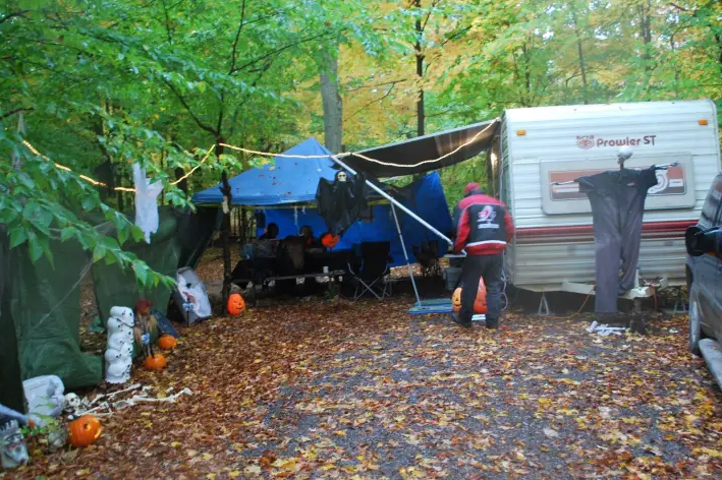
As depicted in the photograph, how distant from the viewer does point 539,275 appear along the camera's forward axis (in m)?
8.40

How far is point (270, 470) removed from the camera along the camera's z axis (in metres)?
4.26

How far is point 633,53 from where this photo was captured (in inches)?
547

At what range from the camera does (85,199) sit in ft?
11.0

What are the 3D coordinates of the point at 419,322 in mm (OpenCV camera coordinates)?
(841, 1201, 8836)

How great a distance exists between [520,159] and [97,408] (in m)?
5.96

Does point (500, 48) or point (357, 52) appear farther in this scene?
point (357, 52)

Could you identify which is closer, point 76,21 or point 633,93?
point 76,21

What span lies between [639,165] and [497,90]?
24.3 feet

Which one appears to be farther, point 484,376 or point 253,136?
point 253,136

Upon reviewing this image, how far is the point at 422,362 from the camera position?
6.62 metres

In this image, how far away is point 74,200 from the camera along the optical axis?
508 centimetres

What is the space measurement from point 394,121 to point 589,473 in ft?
46.1

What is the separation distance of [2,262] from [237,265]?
279 inches

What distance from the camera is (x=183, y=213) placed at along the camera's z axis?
9.99 m

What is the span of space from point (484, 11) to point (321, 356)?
933 cm

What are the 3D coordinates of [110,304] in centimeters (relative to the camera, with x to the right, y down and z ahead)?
(-288, 74, 707)

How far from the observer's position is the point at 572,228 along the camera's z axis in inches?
325

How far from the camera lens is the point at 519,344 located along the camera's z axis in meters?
7.11

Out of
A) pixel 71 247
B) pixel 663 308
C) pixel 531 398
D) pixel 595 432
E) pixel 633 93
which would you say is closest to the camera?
pixel 595 432

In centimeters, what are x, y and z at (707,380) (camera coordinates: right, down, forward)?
(304, 124, 532)

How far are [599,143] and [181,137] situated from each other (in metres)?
10.5

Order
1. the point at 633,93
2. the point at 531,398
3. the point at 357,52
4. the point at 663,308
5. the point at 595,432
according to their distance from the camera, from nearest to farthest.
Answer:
the point at 595,432 < the point at 531,398 < the point at 663,308 < the point at 633,93 < the point at 357,52
